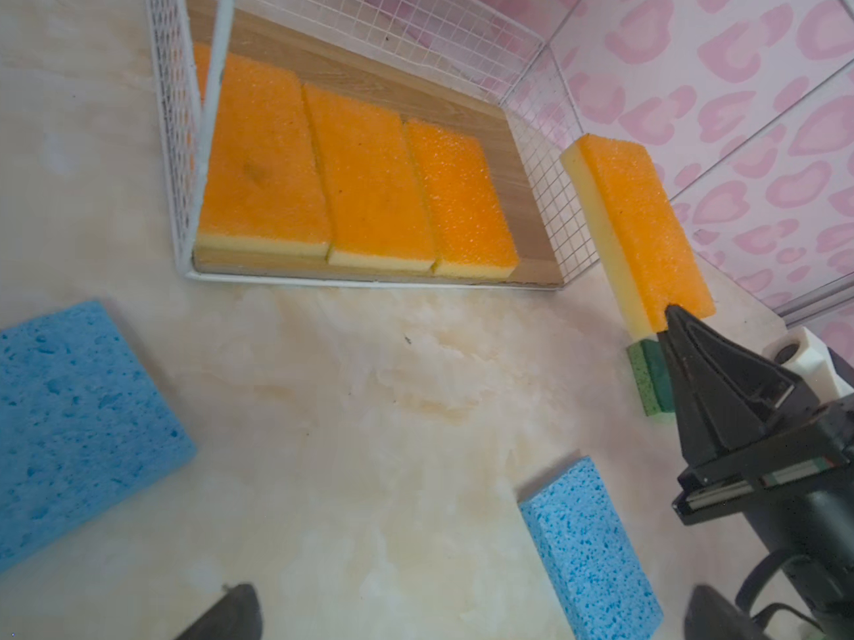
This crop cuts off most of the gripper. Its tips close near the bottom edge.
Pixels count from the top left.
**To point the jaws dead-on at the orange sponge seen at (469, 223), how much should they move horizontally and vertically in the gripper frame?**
0.4 centimetres right, then 2.5 centimetres up.

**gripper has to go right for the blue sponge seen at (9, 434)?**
No.

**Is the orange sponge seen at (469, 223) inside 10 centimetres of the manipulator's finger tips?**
No.

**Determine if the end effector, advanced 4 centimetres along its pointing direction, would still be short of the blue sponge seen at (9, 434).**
Yes.

